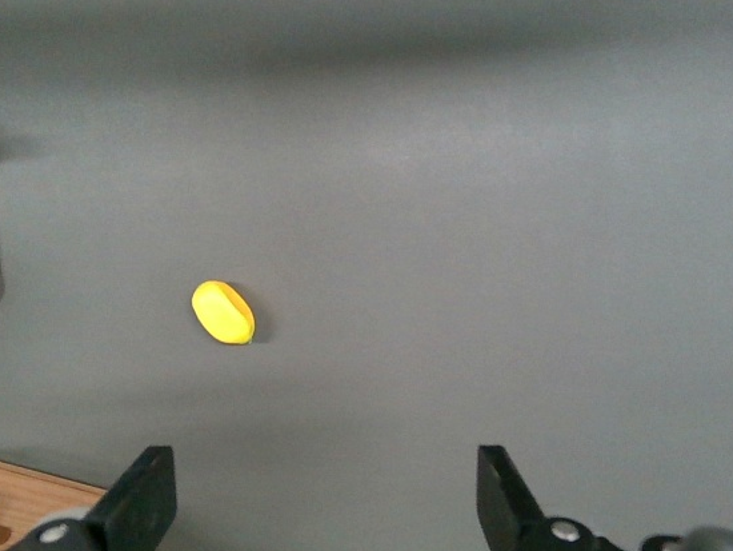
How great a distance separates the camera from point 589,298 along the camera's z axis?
23.90 inches

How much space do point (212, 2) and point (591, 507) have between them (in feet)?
2.412

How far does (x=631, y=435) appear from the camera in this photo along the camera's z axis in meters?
0.639

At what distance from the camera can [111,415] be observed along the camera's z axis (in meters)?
0.632

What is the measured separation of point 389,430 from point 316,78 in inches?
16.21

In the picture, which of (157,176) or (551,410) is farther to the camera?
(551,410)

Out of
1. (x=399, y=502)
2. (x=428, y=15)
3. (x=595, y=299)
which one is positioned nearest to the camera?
(x=428, y=15)

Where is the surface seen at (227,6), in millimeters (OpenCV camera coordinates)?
(-147, -284, 556)

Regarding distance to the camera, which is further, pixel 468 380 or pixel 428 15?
pixel 468 380

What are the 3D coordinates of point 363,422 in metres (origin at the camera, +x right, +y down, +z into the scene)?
(-0.004, 0.175, 0.632)

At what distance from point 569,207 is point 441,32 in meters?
0.234

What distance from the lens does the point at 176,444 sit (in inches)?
25.63

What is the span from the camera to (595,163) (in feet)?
1.910

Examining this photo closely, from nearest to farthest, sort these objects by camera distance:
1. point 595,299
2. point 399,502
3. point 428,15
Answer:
1. point 428,15
2. point 595,299
3. point 399,502

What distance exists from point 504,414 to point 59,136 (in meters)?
0.597

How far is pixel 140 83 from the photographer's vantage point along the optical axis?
0.570 meters

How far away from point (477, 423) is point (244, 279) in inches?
12.73

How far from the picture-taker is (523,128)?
1.891 feet

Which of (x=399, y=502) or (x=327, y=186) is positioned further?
(x=399, y=502)

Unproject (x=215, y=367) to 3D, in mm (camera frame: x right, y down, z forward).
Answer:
(-178, 109, 620)

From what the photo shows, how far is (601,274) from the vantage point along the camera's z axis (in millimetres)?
602

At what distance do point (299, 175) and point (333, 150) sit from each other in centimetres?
4.7

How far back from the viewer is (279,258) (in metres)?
0.600
